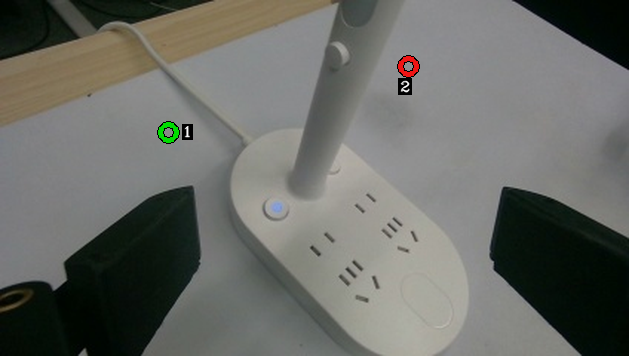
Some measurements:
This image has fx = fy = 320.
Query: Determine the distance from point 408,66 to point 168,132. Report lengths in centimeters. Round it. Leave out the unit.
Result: 27
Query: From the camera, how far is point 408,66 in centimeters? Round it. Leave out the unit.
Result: 36
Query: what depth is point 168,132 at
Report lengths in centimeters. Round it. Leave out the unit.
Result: 25
